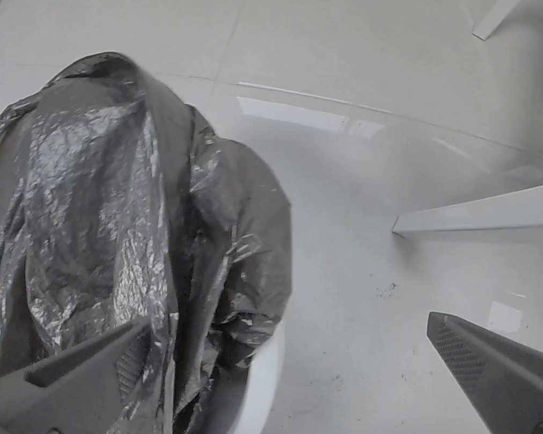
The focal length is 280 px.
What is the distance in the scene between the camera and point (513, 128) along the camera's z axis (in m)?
0.333

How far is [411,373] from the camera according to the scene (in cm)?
34.4

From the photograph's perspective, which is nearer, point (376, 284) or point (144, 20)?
point (376, 284)

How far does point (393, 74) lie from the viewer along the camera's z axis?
0.354 m

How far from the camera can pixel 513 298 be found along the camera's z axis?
330 mm

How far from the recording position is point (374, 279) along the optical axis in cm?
35.2

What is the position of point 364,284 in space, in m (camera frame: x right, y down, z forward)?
(0.120, 0.090, 0.353)

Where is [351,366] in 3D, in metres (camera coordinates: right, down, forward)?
(0.105, 0.206, 0.352)

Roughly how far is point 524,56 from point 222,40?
539 millimetres

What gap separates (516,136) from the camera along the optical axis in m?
0.333

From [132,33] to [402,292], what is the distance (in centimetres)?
59.7

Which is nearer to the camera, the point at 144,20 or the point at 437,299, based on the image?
the point at 437,299

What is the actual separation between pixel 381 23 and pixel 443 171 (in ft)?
0.833

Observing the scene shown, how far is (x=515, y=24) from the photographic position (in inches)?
13.00

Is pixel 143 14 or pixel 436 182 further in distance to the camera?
pixel 143 14

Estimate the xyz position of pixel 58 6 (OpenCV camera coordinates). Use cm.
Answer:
(-48.4, -44.0, 41.9)

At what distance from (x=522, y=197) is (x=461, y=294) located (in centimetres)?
27.1

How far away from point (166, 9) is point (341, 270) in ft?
1.677

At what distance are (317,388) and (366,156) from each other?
0.326 m

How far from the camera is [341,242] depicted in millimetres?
357

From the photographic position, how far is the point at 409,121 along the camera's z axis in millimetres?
351
